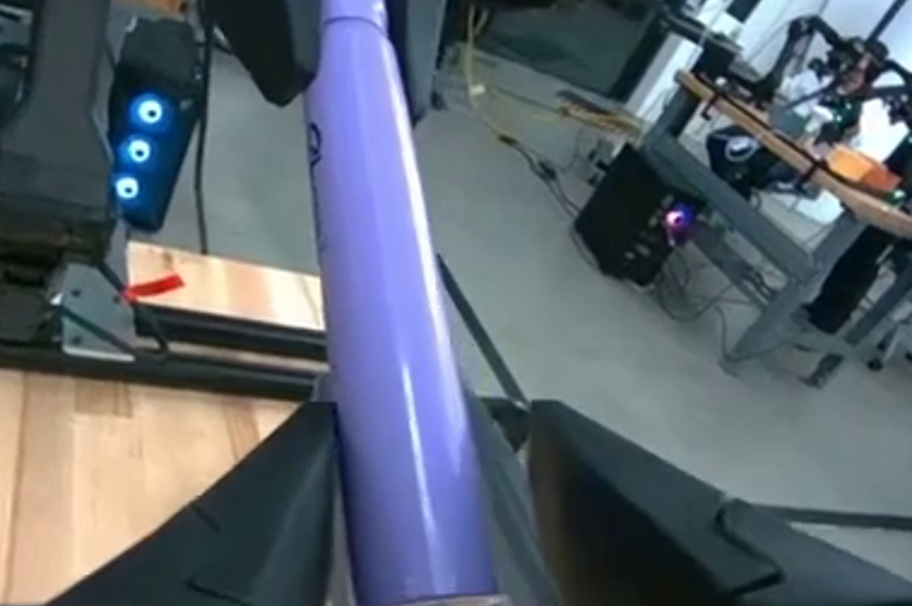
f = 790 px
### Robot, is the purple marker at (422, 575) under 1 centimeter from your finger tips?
No.

